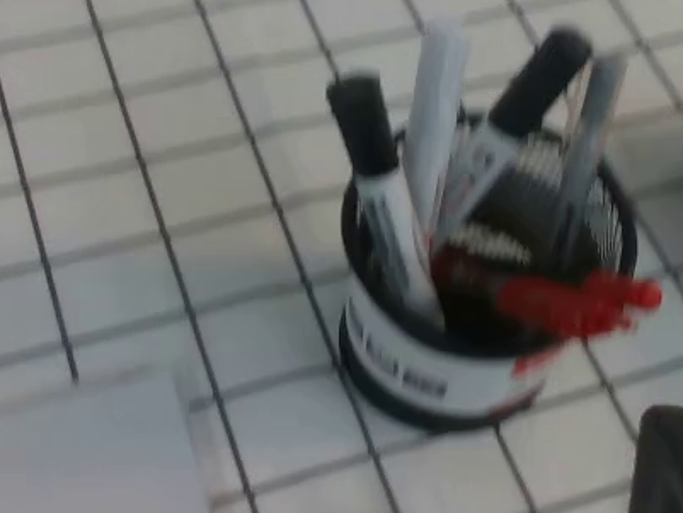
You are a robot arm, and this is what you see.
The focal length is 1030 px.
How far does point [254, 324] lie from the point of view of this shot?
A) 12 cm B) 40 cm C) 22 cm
B

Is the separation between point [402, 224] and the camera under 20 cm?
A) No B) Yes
A

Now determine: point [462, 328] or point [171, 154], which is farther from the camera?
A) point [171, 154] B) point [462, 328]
A

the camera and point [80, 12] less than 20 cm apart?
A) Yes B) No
B

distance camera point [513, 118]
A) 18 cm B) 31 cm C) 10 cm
B

